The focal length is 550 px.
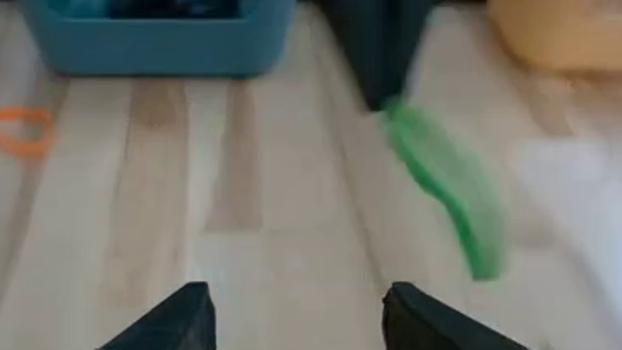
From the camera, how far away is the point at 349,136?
1.215 ft

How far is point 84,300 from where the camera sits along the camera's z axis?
252 millimetres

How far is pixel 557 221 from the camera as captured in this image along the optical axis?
0.33 metres

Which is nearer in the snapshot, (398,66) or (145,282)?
(398,66)

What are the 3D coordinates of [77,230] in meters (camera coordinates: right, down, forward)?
(-0.127, 0.030, 0.285)

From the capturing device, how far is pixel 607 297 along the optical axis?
29.0 cm

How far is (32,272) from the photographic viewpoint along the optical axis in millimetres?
261

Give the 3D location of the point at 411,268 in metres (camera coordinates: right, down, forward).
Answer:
(0.052, 0.050, 0.291)

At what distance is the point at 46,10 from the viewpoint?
34.3 cm

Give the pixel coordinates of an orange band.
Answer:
[4,124]

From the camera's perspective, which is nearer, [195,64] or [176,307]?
[176,307]

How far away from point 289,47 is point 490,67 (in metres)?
0.16

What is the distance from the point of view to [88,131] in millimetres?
347

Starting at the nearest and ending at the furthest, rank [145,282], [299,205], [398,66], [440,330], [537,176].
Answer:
[440,330]
[398,66]
[145,282]
[299,205]
[537,176]

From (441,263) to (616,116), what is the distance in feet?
0.69

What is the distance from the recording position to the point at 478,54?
1.527 feet

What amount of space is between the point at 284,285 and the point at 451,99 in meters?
0.21

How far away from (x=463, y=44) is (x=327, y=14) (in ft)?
1.06
